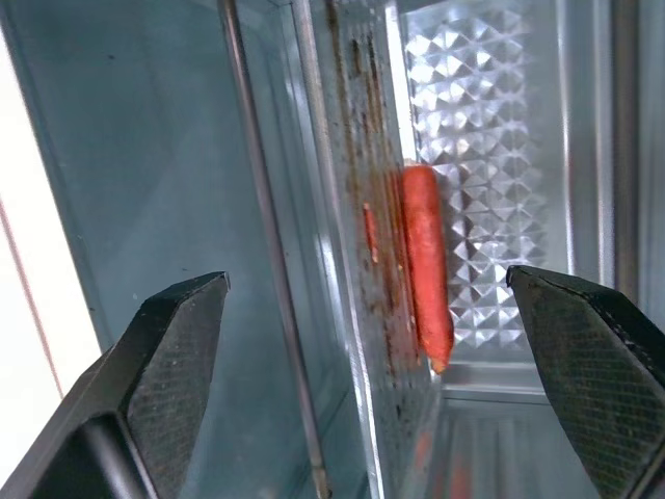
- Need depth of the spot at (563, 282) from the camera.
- around 8.4 centimeters
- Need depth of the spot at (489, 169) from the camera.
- around 25.4 centimeters
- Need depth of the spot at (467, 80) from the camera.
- around 24.7 centimeters
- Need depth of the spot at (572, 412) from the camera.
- around 7.5 centimeters
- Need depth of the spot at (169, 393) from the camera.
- around 6.8 centimeters
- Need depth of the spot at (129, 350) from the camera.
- around 6.5 centimeters
